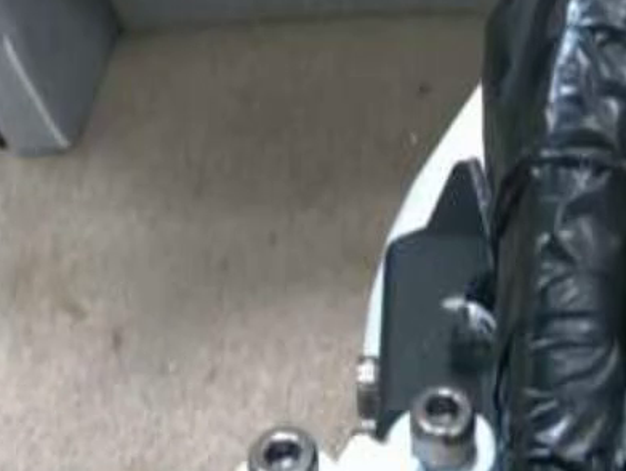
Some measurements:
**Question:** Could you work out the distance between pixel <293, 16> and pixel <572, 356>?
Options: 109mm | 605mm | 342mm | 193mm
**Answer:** 605mm

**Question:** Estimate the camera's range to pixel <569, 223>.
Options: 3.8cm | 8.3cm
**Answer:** 8.3cm

